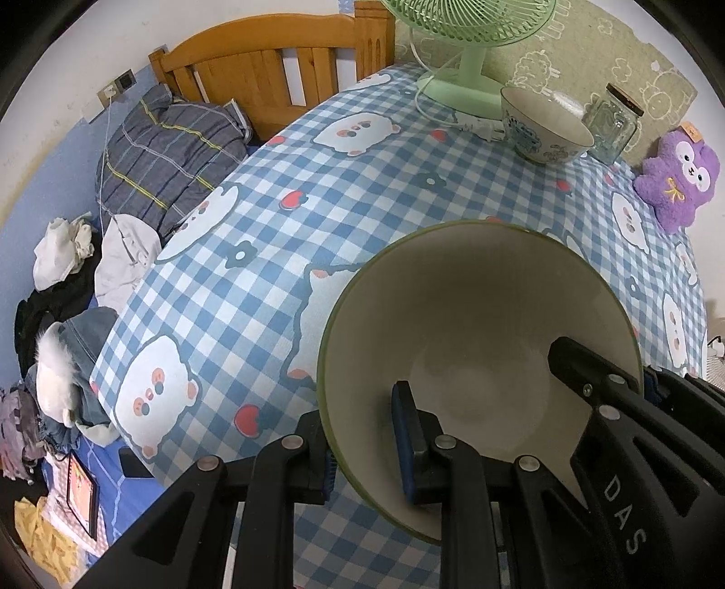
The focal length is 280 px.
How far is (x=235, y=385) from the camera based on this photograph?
177 millimetres

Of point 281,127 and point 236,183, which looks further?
point 281,127

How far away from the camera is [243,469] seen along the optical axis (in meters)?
0.067

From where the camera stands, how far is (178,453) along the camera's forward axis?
158 mm

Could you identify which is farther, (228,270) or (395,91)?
(395,91)

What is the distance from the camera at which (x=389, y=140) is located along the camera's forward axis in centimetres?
26.3

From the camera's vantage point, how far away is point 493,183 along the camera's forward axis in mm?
243

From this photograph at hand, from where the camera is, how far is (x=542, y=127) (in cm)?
19.0

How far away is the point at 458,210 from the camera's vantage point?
0.228 metres

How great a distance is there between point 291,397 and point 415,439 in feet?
0.394

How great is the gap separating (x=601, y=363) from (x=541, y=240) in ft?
0.196

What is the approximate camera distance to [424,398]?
129mm

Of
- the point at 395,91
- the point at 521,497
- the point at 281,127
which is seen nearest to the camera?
the point at 521,497

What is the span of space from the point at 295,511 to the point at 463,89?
0.529 metres

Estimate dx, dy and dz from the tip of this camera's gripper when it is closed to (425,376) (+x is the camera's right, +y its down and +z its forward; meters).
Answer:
(0.030, -0.006, 0.002)

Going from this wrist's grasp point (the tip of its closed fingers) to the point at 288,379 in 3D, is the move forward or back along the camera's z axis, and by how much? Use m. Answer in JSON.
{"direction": "forward", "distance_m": 0.049}

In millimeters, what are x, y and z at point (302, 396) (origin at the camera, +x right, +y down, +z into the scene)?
(-42, 53, 176)

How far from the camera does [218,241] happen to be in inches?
8.56

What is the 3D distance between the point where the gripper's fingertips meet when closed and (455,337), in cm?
5.2

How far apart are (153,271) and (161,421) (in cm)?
14.0

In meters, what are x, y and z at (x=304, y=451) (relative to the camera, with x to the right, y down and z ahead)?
(-0.018, 0.039, 0.073)

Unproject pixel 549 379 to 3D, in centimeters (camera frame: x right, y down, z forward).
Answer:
(9.4, 3.2, 11.8)

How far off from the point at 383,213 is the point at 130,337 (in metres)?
0.256

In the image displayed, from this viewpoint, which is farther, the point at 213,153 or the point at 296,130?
the point at 213,153

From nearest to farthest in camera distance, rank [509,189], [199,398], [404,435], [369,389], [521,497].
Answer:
[521,497] → [404,435] → [369,389] → [199,398] → [509,189]

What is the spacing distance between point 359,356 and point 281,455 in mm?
52

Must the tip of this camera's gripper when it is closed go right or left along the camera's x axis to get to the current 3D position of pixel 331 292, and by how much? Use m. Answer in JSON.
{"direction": "left", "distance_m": 0.025}
